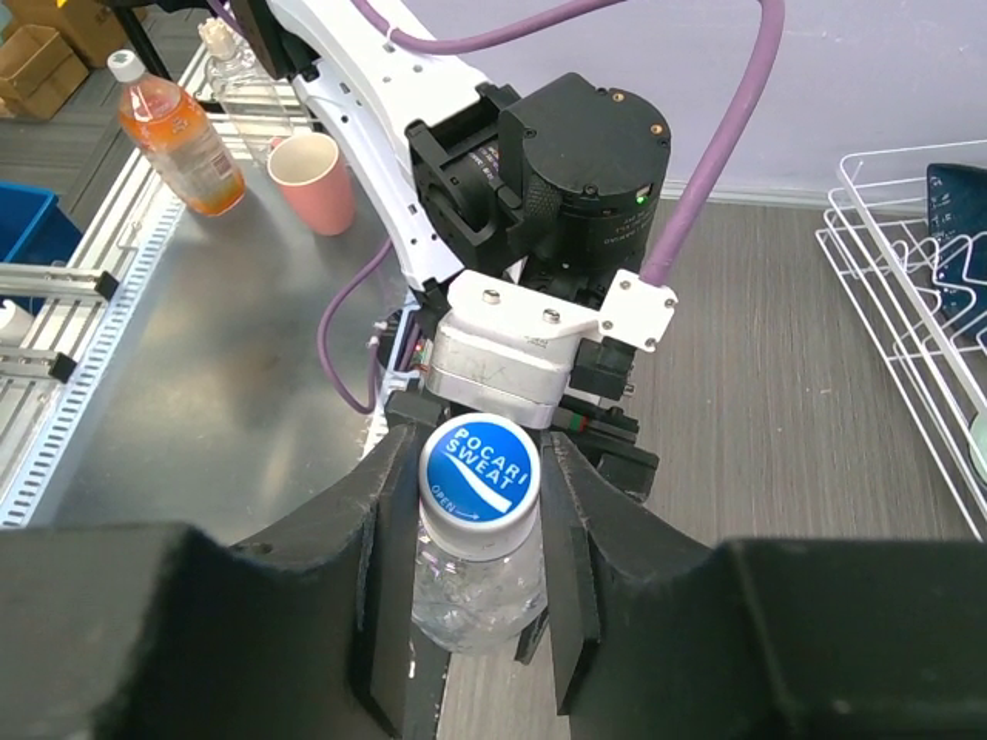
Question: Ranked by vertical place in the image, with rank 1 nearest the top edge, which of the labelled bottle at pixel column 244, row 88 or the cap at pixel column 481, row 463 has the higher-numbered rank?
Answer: The cap

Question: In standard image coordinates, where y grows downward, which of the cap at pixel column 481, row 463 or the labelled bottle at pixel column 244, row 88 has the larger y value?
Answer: The cap

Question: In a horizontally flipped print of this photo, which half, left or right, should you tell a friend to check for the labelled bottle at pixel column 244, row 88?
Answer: Right

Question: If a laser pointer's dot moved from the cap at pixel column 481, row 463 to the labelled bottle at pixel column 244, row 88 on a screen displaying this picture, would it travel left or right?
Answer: Left

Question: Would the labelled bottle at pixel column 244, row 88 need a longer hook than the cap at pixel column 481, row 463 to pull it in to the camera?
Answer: Yes

